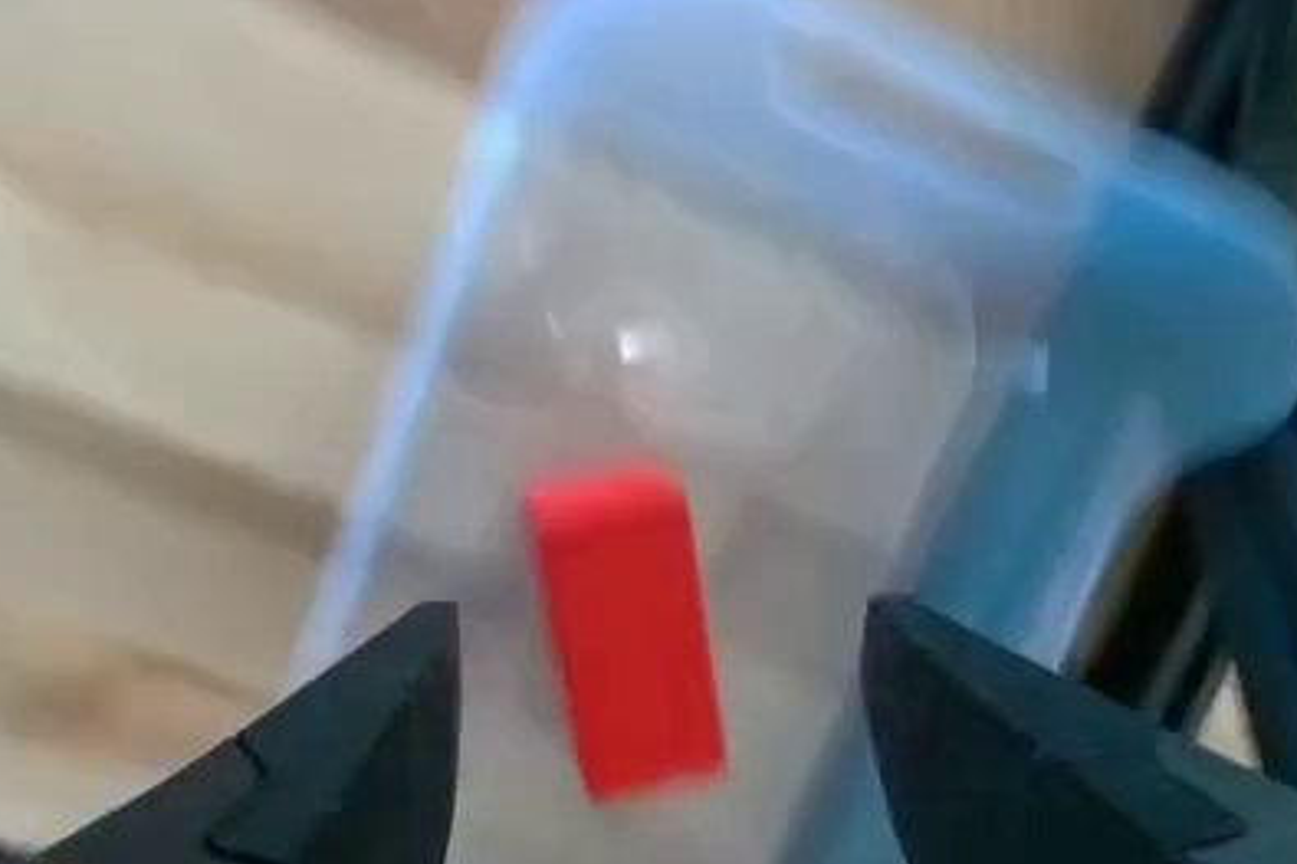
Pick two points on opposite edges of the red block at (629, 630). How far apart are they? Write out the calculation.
Actual span ≈ 3.2 cm
Endpoints: (547, 644), (706, 618)
Span in pixels = √((706 - 547)² + (644 - 618)²) = 161 px
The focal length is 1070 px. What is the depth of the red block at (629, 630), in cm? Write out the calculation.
Depth = focal length · actual span / span in pixels = 1070 · 3.2 / 161 = 21.3 cm
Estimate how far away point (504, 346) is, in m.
0.228
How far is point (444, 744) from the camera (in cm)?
9.4
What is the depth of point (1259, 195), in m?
0.213
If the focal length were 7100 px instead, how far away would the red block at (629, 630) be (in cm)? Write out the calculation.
Depth = focal length · actual span / span in pixels = 7100 · 3.2 / 161 = 141.1 cm
